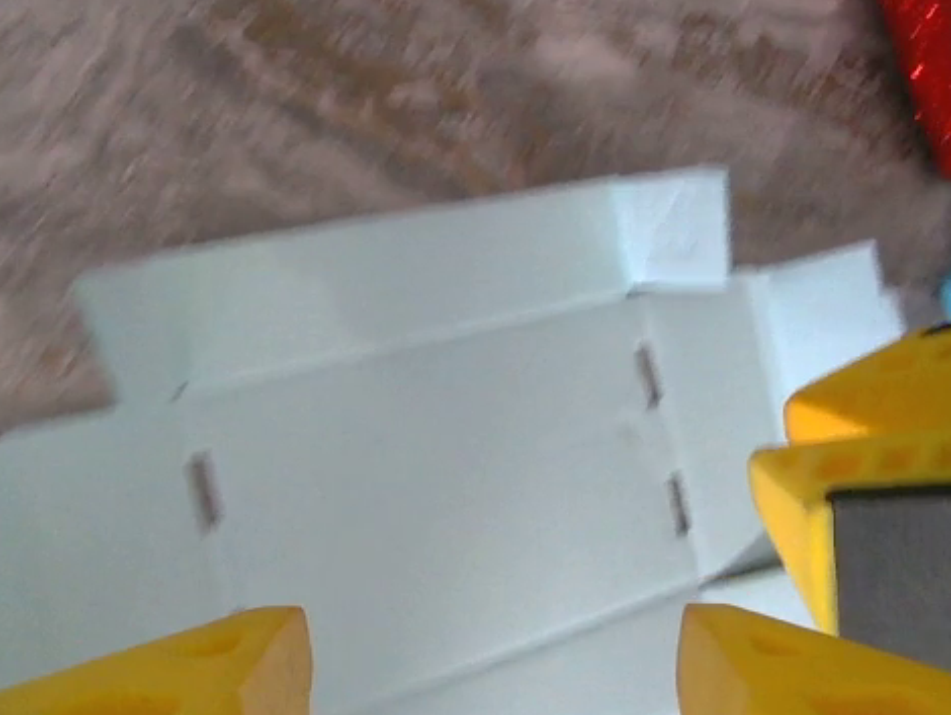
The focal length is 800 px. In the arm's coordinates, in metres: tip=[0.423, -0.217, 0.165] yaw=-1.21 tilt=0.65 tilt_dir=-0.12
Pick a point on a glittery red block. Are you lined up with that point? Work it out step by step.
Glittery red block: at (947, 19)
Going straight down, the gripper lands at: (325, 533)
Offset right in the image ≈ 0.215 m
Offset up in the image ≈ 0.179 m
Image right, in the arm's axes = (cos(yaw), sin(yaw)) = (cos(-1.21), sin(-1.21)) = (0.353, -0.936)
Image up, in the arm's axes = (-sin(yaw), cos(yaw)) = (0.936, 0.353)
Move = offset right × image right + offset up × image up = 0.215 × (0.353, -0.936) + 0.179 × (0.936, 0.353) = (0.243, -0.138) m
Target = tip + move = (0.423, -0.217) + (0.243, -0.138) = (0.666, -0.355) m
Distance to move = √(0.243² + (-0.138)²) = 0.279 m
Lined up (within 0.02 m)? 0.279 ≥ 0.02, so no
